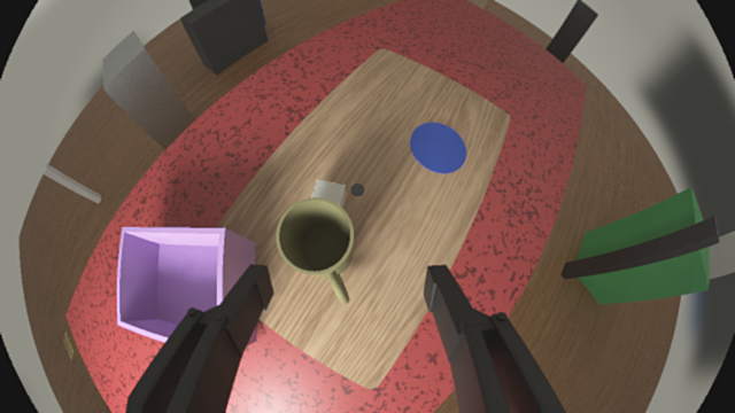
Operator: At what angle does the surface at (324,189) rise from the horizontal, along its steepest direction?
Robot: 0 degrees.
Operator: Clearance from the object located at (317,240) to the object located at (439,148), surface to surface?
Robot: 6.4 inches.
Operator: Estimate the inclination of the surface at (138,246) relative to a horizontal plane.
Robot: 90 degrees.
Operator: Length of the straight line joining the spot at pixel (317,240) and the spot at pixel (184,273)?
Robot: 9.0 inches.
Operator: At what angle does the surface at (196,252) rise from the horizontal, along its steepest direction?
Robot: 0 degrees.
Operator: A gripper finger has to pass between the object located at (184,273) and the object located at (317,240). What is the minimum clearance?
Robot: 2.7 inches.
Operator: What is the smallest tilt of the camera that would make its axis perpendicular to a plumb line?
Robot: 71 degrees.
